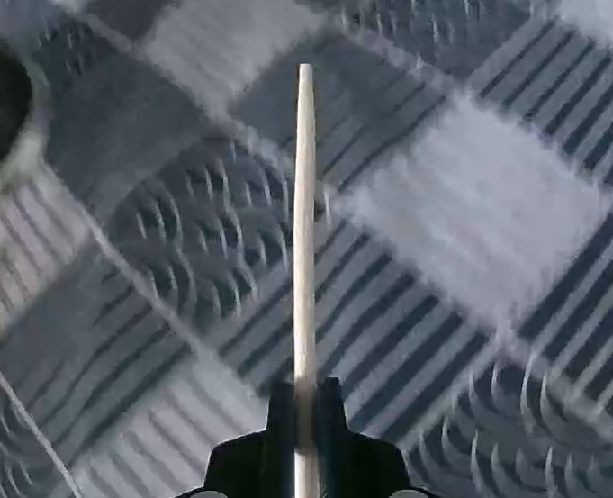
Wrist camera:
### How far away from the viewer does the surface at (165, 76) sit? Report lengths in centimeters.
25.3 centimeters

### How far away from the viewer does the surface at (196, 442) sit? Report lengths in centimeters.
18.3 centimeters

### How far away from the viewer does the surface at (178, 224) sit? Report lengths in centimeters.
21.8 centimeters

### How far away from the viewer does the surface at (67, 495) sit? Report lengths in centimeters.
18.1 centimeters

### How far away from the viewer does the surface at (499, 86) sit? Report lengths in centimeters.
22.0 centimeters

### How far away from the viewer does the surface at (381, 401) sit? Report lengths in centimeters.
17.9 centimeters

